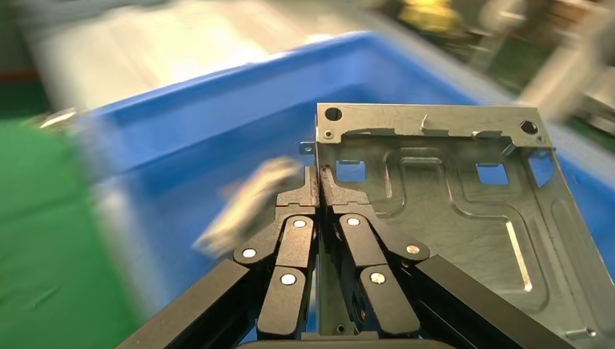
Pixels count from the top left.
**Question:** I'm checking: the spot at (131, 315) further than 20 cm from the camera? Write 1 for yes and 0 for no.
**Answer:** 1

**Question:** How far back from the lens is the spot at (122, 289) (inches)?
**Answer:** 20.5 in.

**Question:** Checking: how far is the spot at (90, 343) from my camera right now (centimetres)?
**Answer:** 45.9 cm.

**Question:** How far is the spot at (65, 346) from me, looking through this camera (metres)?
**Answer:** 0.450 m.

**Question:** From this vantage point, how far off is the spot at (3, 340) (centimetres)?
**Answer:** 44.0 cm.

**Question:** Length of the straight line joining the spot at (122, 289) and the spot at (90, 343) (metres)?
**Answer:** 0.083 m.

